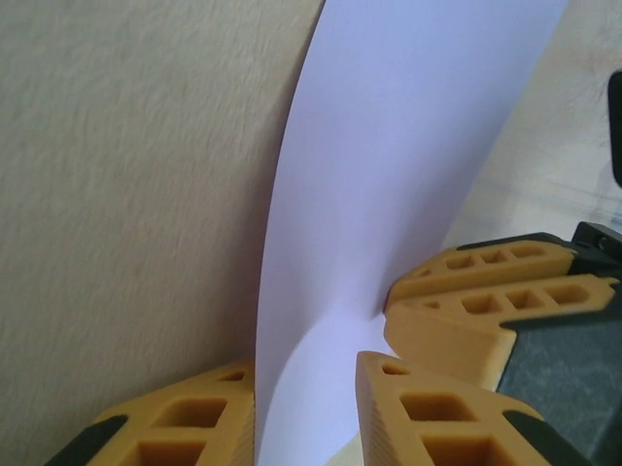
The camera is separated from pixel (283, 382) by 0.11 m.
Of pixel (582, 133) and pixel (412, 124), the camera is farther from pixel (582, 133).
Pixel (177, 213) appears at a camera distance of 0.07 m.
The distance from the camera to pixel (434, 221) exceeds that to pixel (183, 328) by 0.06 m.
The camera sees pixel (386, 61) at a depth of 0.09 m.
